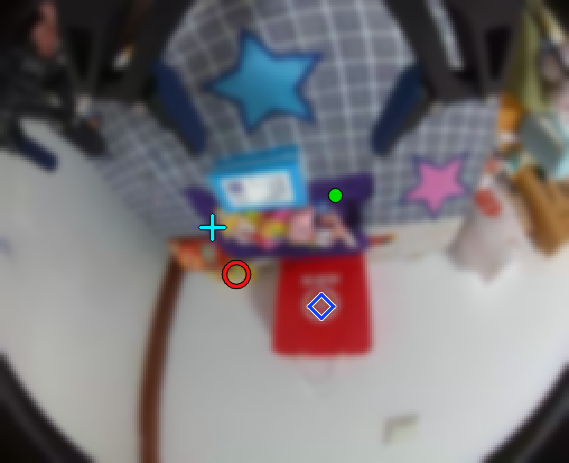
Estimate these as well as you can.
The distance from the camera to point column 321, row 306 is 0.48 meters.
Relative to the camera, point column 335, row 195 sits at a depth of 0.38 meters.
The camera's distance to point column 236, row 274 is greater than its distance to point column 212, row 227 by 0.14 meters.
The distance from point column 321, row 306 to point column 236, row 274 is 0.28 meters.
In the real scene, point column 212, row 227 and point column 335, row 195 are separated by 0.29 meters, point to point.
